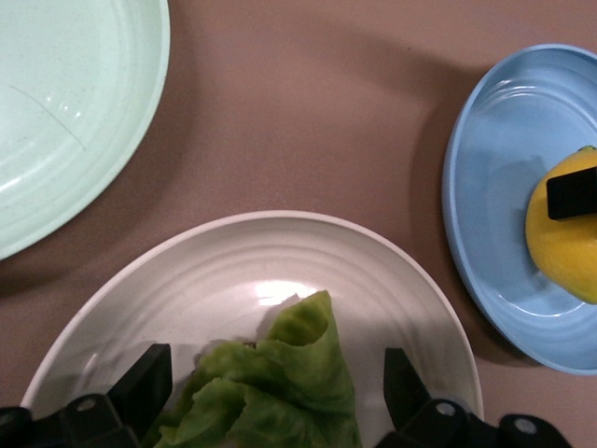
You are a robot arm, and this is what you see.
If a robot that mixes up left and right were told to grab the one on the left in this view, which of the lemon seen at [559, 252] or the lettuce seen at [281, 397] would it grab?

the lemon

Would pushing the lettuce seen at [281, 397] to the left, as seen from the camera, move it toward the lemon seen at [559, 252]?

no

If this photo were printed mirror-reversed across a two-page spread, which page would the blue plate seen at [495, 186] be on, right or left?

left

